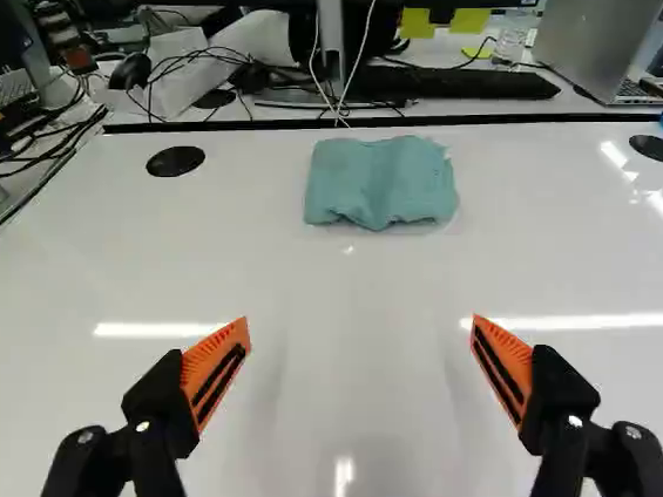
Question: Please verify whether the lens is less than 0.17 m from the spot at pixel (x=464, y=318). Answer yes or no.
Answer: No

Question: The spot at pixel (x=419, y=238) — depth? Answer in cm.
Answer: Roughly 34.1 cm

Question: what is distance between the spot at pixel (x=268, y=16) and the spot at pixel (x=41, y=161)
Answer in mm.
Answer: Roughly 499 mm

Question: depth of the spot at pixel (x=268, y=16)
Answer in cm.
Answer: Roughly 61.5 cm

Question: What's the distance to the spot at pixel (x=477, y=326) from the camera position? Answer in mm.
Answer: Roughly 161 mm

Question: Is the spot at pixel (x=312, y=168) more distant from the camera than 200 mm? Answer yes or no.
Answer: Yes

